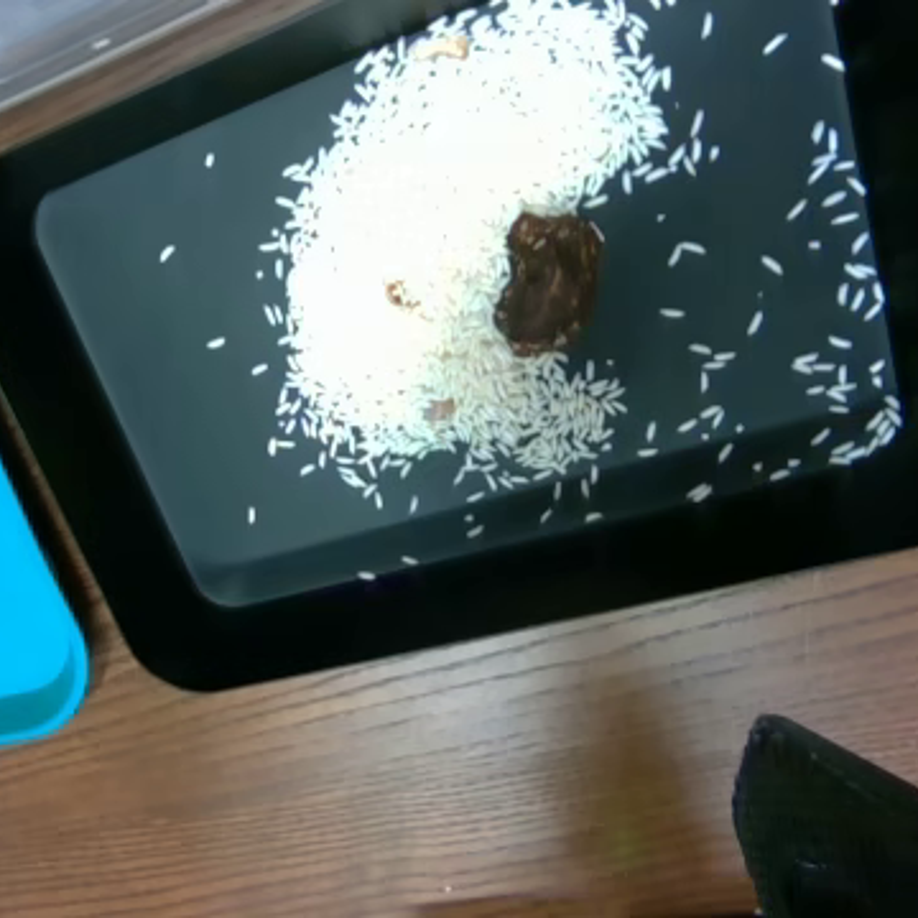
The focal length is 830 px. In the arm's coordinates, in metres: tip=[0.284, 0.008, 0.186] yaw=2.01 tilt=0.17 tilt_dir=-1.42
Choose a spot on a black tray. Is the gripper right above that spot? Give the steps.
Black tray: at (274, 628)
Spot straight below the gripper: (436, 355)
Error right in the picture: about -0.057 m
Error up in the picture: about -0.110 m
Picture right, in the arm's axes = (cos(yaw), sin(yaw)) = (cos(2.01), sin(2.01)) = (-0.425, 0.905)
Picture up, in the arm's axes = (-sin(yaw), cos(yaw)) = (-0.905, -0.425)
Move = error right * picture right + error up * picture up = -0.057 * (-0.425, 0.905) + (-0.110) * (-0.905, -0.425) = (0.124, -0.005) m
Target = tip + move = (0.284, 0.008) + (0.124, -0.005) = (0.408, 0.003) m
Distance to move = sqrt(0.124^2 + (-0.005)^2) = 0.124 m
Lined up (within 0.02 m)? 0.124 >= 0.02, so no
